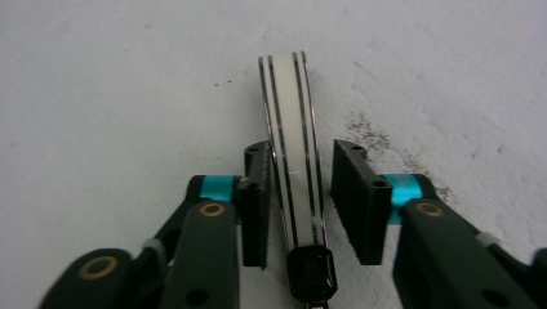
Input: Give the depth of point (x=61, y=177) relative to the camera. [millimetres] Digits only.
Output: 120
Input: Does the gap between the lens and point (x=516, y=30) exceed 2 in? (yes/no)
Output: Yes.
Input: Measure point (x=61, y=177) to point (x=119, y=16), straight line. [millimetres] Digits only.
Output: 82
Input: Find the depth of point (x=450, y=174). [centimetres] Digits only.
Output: 10.8
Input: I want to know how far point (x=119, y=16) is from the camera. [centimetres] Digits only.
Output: 13.7
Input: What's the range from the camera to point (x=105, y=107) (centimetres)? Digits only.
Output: 12.6
